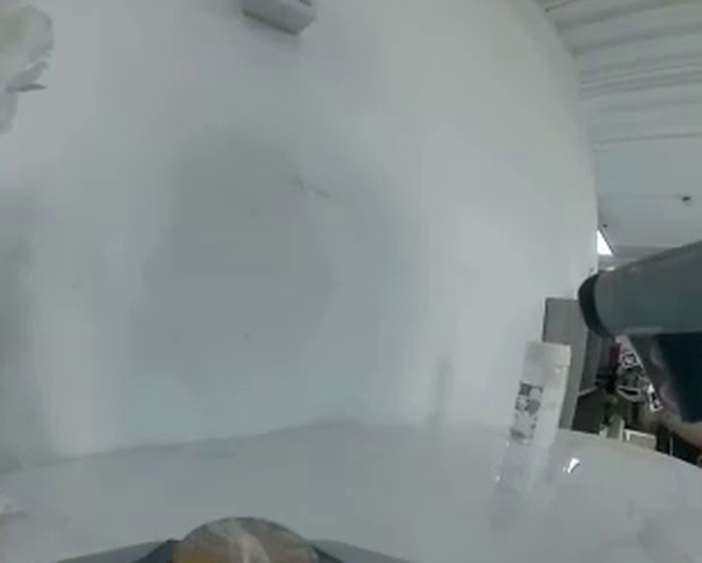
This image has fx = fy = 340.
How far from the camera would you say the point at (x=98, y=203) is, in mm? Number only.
276
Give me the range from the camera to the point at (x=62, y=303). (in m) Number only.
0.243
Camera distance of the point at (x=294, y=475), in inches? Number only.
12.0
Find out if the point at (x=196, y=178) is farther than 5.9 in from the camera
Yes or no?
yes
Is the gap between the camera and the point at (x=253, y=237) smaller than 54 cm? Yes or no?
yes
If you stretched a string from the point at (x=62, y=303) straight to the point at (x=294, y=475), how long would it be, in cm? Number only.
28.8
